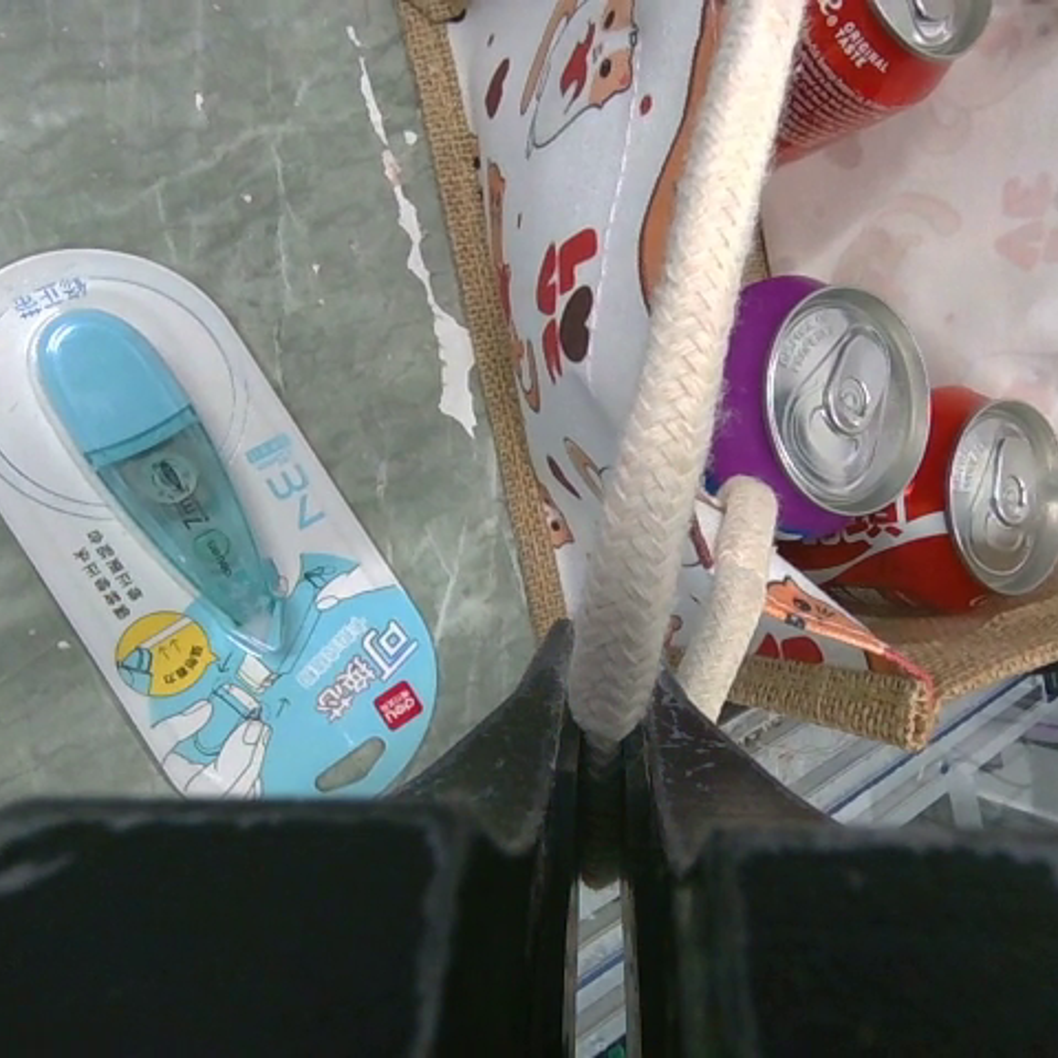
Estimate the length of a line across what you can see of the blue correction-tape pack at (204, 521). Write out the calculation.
True size ≈ 7.4 cm
Edge pixels: (66, 612), (312, 452)
Size in pixels = √((312 − 66)² + (612 − 452)²) = 293 px
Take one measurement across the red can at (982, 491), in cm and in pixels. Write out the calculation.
True size ≈ 6.9 cm
Edge pixels: (880, 596), (1048, 424)
Size in pixels = √((1048 − 880)² + (596 − 424)²) = 240 px
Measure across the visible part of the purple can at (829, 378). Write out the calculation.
True size ≈ 5.9 cm
Edge pixels: (804, 537), (844, 289)
Size in pixels = √((844 − 804)² + (537 − 289)²) = 251 px
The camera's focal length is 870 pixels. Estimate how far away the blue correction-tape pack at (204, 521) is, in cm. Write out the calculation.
Depth = focal length × true size / size in pixels = 870 × 7.4 / 293 = 22.0 cm
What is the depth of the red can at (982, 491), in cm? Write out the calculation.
Depth = focal length × true size / size in pixels = 870 × 6.9 / 240 = 25.0 cm
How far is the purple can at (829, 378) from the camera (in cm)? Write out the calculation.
Depth = focal length × true size / size in pixels = 870 × 5.9 / 251 = 20.5 cm
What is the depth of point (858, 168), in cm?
29.4
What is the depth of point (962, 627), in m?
0.216
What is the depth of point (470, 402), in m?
0.274
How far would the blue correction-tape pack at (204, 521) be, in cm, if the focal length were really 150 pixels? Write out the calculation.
Depth = focal length × true size / size in pixels = 150 × 7.4 / 293 = 3.8 cm
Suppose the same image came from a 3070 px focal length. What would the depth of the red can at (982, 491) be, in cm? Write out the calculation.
Depth = focal length × true size / size in pixels = 3070 × 6.9 / 240 = 88.3 cm
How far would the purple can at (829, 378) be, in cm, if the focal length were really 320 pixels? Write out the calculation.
Depth = focal length × true size / size in pixels = 320 × 5.9 / 251 = 7.5 cm
